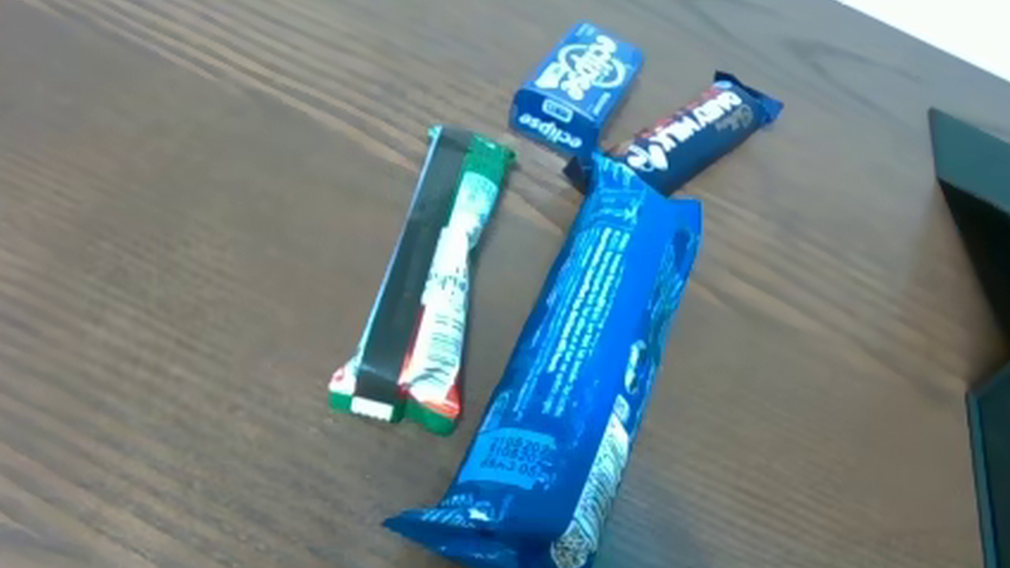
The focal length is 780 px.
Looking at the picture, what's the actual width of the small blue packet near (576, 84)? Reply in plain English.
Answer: To fit around the small blue packet near (576, 84), the fingers should spread 3.9 centimeters.
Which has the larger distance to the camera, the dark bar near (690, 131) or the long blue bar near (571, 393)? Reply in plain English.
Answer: Of the dark bar near (690, 131) and the long blue bar near (571, 393), the more distant from the viewpoint is the dark bar.
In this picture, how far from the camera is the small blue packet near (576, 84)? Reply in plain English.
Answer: The distance between the camera and the small blue packet near (576, 84) comes out to 33.8 centimeters.
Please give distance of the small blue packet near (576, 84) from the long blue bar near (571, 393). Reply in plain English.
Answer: Taking depth into account, the small blue packet near (576, 84) and the long blue bar near (571, 393) are 18.3 centimeters apart.
